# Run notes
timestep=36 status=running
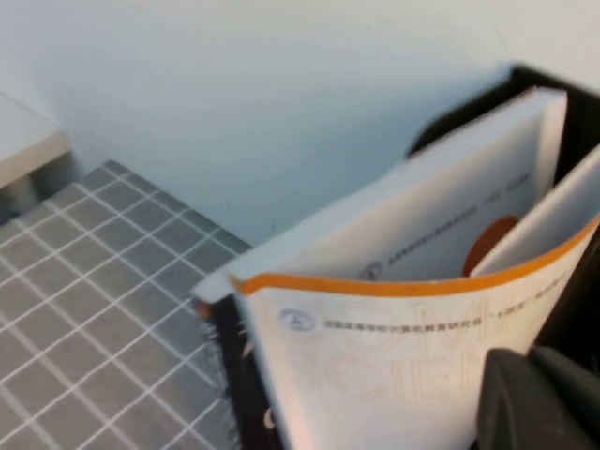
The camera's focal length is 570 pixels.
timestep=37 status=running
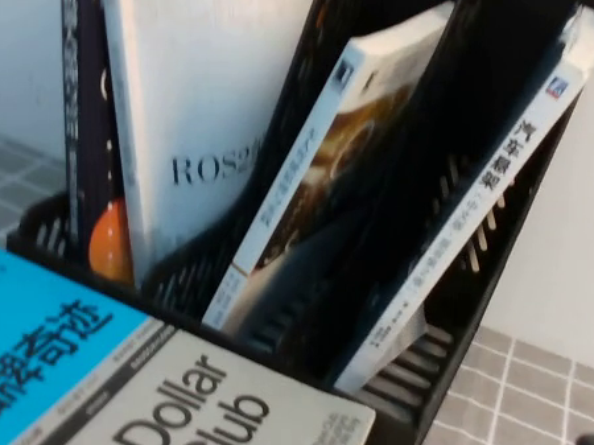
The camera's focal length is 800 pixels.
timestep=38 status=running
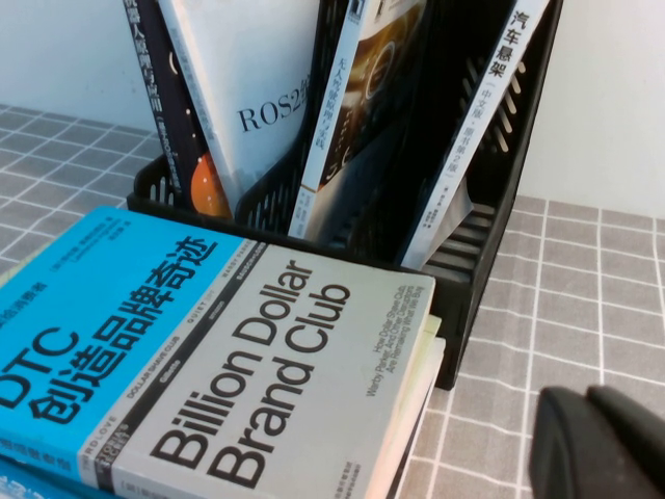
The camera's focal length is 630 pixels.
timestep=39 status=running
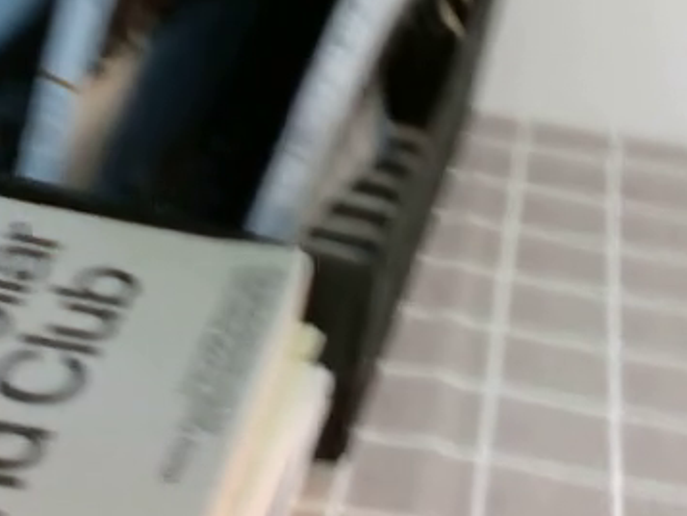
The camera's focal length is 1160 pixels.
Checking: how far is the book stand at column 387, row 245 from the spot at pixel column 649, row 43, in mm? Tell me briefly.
Approximately 283 millimeters.
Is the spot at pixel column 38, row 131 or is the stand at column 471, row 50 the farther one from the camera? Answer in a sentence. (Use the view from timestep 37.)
My answer is the spot at pixel column 38, row 131.
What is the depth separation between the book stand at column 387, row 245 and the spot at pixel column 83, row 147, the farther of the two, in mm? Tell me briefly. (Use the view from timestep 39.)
66 millimeters.
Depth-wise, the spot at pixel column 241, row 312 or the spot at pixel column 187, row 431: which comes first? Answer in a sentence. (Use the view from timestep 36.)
The spot at pixel column 241, row 312 sits closer.
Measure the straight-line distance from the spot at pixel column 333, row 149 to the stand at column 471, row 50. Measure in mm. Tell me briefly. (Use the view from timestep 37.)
Around 165 millimeters.
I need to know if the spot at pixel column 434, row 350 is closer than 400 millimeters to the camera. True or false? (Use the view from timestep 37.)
false
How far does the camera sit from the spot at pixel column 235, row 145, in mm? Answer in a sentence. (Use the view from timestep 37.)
That's 496 millimeters.
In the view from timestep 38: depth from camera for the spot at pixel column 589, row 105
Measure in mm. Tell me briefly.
Somewhere near 552 millimeters.
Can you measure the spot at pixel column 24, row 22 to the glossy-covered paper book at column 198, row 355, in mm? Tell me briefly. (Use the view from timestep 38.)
563 millimeters
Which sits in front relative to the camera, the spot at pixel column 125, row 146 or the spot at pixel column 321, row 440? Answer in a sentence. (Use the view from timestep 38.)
The spot at pixel column 321, row 440 sits closer.
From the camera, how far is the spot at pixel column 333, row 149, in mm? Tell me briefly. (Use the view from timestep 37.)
Roughly 418 millimeters.
